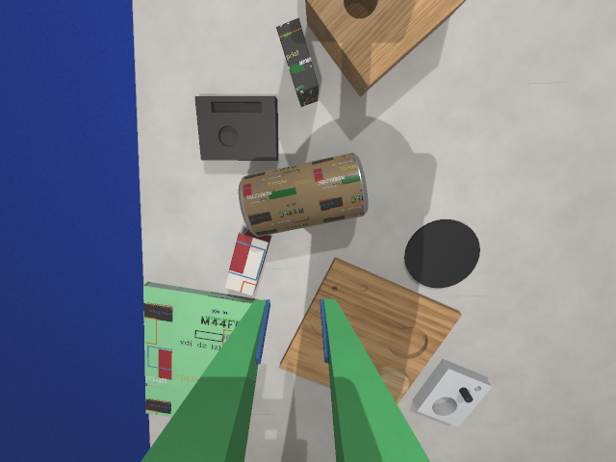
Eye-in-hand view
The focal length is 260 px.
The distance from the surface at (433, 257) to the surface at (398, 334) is 118 mm.
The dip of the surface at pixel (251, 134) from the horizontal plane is 0 degrees.
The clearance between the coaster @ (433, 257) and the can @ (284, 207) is 78 mm.
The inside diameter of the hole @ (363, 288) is 10 mm.
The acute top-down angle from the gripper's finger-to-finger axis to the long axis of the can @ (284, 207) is 11 degrees.
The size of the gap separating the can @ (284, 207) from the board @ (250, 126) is 11 mm.
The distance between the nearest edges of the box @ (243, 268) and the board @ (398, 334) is 75 mm.
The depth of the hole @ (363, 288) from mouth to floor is 3 mm.
